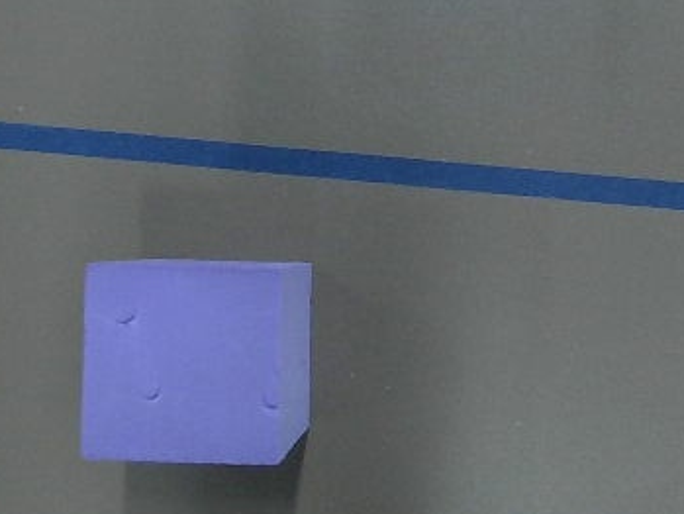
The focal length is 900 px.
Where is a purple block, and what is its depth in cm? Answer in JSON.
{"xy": [193, 346], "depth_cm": 27.8}
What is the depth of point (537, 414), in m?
0.336
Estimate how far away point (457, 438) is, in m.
0.337
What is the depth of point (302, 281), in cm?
31.9
